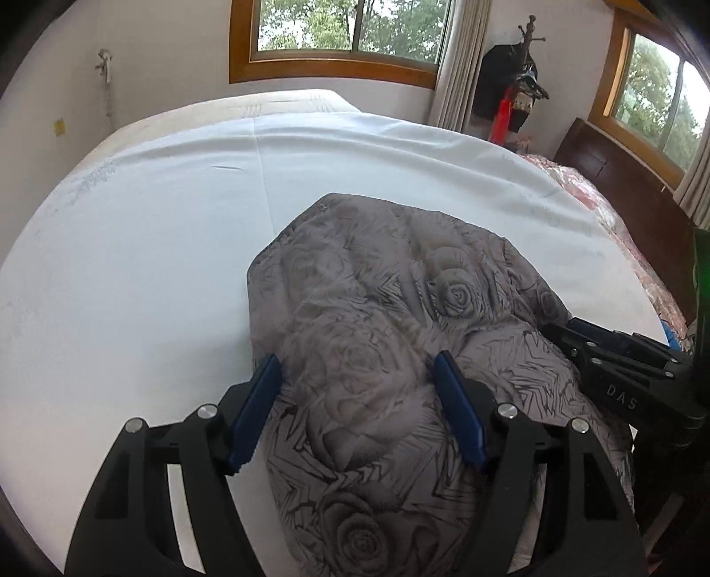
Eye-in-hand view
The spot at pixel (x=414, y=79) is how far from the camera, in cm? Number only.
147.5
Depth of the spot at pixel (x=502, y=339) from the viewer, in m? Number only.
0.125
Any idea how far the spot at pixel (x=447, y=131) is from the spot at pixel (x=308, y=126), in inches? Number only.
10.7
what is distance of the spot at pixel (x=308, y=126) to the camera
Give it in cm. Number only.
45.9
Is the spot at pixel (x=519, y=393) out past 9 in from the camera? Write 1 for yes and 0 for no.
0
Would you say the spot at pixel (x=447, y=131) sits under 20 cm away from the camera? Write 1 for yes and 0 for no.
0
